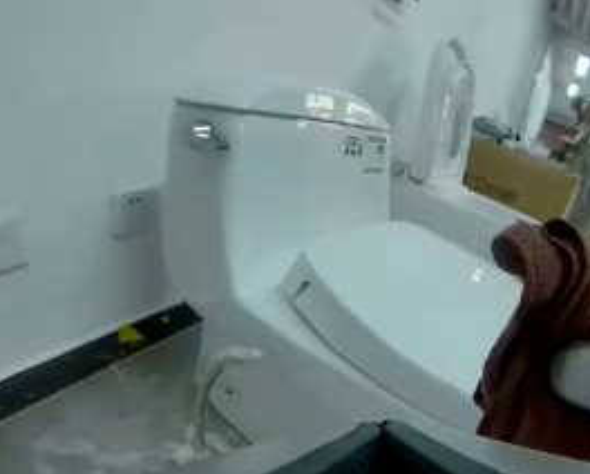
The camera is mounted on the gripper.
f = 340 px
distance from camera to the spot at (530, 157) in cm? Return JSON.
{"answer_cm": 136.1}
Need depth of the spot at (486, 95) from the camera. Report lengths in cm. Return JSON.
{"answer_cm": 213.3}
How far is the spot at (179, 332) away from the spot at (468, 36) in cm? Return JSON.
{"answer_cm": 190.2}
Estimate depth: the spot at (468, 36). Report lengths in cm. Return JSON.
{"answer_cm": 150.9}
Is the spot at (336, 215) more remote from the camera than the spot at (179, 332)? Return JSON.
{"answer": false}
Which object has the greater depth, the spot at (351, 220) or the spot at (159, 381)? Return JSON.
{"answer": "spot at (159, 381)"}
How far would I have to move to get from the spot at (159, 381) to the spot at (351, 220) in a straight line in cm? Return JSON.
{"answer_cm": 56.5}
